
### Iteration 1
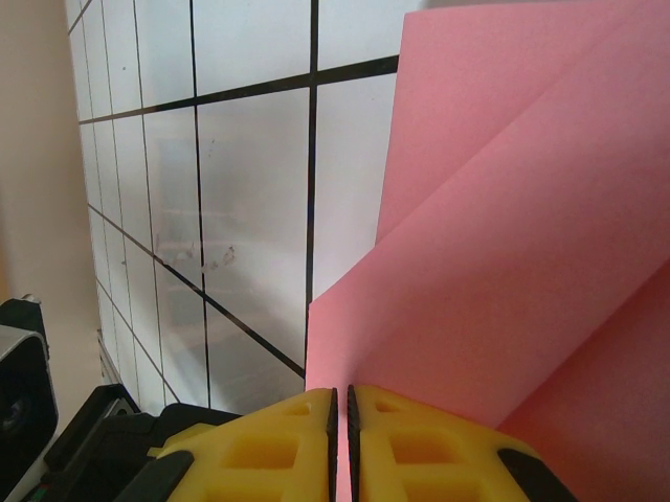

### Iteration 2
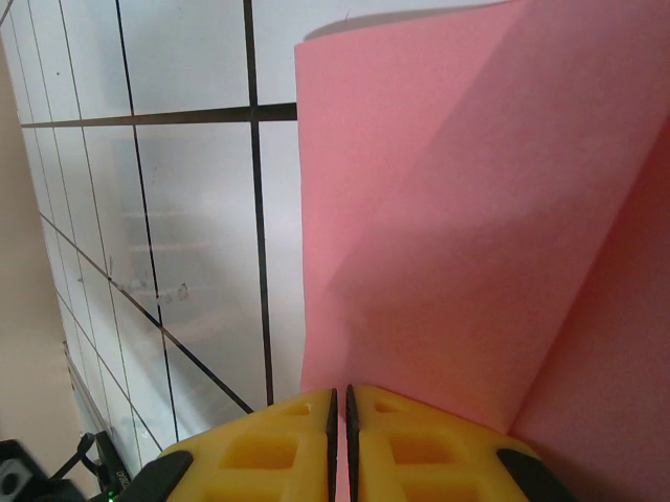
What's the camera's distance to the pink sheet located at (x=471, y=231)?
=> approx. 66 millimetres
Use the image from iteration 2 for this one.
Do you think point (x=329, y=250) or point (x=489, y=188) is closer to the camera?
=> point (x=489, y=188)
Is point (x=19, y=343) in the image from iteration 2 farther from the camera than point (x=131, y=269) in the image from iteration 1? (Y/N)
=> Y
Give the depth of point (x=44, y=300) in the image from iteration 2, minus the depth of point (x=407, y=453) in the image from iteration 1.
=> 483 millimetres
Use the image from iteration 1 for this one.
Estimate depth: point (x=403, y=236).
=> approx. 76 millimetres
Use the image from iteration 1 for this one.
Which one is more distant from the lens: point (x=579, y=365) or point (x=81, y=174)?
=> point (x=81, y=174)
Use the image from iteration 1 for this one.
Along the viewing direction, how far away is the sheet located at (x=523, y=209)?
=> approx. 61 millimetres
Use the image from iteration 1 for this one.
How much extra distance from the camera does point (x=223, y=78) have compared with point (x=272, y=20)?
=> approx. 35 millimetres
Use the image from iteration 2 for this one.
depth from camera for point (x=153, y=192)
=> approx. 177 millimetres
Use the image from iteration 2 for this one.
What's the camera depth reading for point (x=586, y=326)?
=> approx. 55 millimetres
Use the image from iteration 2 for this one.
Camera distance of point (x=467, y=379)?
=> approx. 71 millimetres
